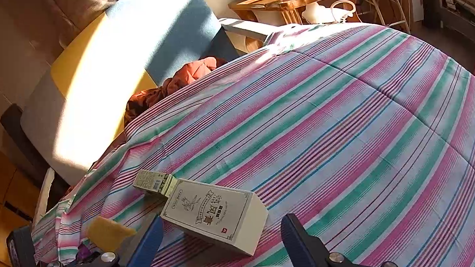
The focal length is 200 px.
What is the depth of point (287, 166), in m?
0.23
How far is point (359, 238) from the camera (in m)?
0.15
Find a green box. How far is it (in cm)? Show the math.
Pixel: (155, 182)
Opposite edges: (151, 192), (158, 171)
Apparent size = √((158 − 151)² + (192 − 171)²) = 22 px
Physical size ≈ 3.1 cm
Distance from the camera = focal length × physical size / apparent size = 200 × 3.1 / 22 = 28.2 cm
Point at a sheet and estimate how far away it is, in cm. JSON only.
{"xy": [358, 127], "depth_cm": 21.4}
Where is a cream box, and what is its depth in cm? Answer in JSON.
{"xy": [216, 217], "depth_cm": 18.0}
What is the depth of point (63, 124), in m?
0.76
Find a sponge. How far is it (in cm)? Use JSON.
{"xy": [110, 233], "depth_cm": 23.3}
